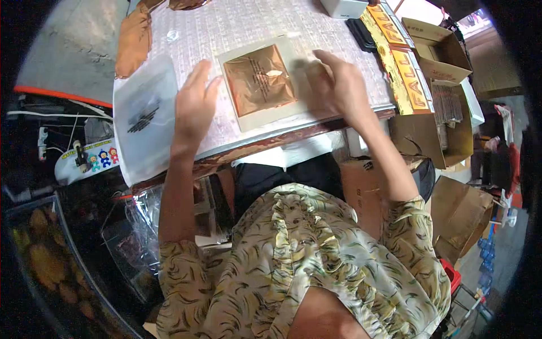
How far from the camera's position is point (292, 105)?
0.33m

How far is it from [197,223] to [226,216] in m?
0.15

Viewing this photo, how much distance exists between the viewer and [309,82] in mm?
328

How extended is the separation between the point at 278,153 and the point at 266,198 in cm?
16.1

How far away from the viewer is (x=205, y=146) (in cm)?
33.9

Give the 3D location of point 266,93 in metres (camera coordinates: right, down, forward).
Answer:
(-0.002, -0.149, 0.323)

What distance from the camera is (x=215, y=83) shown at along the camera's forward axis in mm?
269

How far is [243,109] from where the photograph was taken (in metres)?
0.33

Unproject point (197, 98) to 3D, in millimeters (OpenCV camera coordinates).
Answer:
(-112, -112, 248)

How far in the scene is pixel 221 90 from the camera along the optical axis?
334 mm

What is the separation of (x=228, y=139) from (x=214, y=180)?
1.641 ft

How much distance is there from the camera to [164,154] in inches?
12.93

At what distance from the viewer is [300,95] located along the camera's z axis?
0.33 meters

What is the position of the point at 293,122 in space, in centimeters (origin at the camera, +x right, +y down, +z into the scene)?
(5.2, -9.1, 33.1)

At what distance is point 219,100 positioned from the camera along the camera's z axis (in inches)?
13.24

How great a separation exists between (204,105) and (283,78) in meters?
0.17
